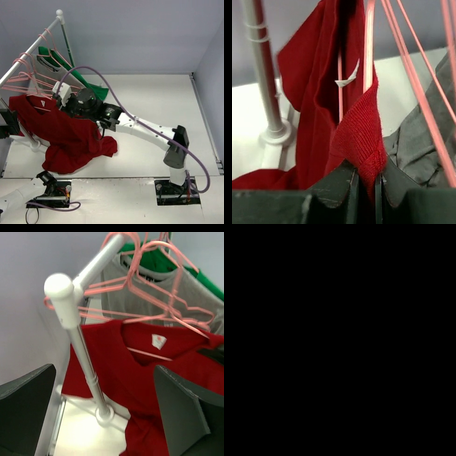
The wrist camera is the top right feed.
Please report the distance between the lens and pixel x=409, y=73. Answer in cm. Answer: 60.5 cm, roughly.
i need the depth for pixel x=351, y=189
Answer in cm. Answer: Pixel x=351, y=189 sits about 8.7 cm away.
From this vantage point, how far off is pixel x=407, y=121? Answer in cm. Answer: Around 52.9 cm.
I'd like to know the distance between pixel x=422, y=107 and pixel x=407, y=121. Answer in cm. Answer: I get 5.0 cm.
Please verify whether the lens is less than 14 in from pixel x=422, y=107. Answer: Nope
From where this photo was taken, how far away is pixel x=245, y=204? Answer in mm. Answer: About 34 mm from the camera.
